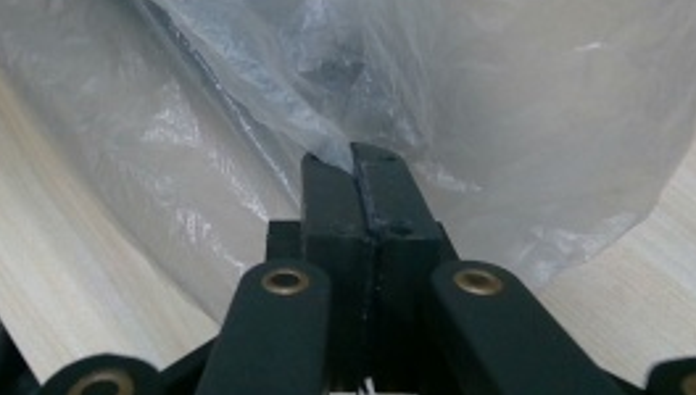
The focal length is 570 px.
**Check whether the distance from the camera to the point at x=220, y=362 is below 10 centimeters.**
Yes.

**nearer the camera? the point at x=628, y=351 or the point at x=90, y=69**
The point at x=628, y=351.

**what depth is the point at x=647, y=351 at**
About 20.2 centimeters.

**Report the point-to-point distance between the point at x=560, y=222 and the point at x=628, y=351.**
About 4.7 centimeters.

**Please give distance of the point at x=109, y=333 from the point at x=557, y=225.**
About 16.9 centimeters.

